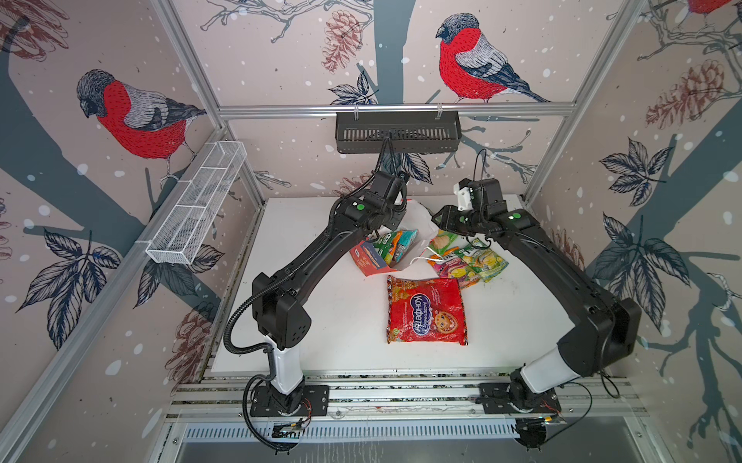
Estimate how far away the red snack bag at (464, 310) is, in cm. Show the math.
Endpoints: (458, 277), (469, 344)
Physical size ~ 20.4 cm
Apparent size = sqrt((469 - 458)**2 + (344 - 277)**2) = 68 px
Focal length ~ 280 px
Distance = focal length * physical size / apparent size = 280 * 20.4 / 68 = 84.0 cm
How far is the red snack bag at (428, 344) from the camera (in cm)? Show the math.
Endpoints: (387, 343), (469, 344)
Physical size ~ 23.5 cm
Apparent size = sqrt((469 - 387)**2 + (344 - 343)**2) = 82 px
Distance = focal length * physical size / apparent size = 280 * 23.5 / 82 = 80.2 cm
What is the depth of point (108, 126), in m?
0.60
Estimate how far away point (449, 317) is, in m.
0.85
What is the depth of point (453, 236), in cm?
105.3
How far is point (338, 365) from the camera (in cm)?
83.3
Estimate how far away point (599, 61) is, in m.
0.82
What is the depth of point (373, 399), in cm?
76.3
